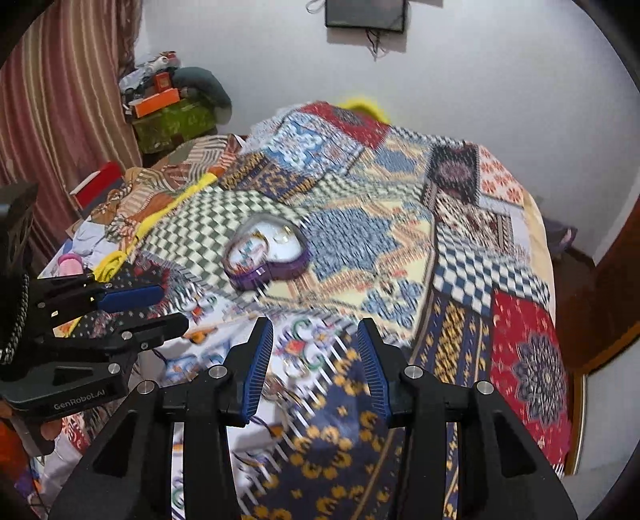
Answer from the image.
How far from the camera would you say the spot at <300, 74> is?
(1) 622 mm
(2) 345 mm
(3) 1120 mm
3
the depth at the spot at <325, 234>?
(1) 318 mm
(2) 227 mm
1
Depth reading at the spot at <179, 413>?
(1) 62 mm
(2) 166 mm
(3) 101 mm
1
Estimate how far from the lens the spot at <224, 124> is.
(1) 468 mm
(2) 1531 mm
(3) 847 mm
2
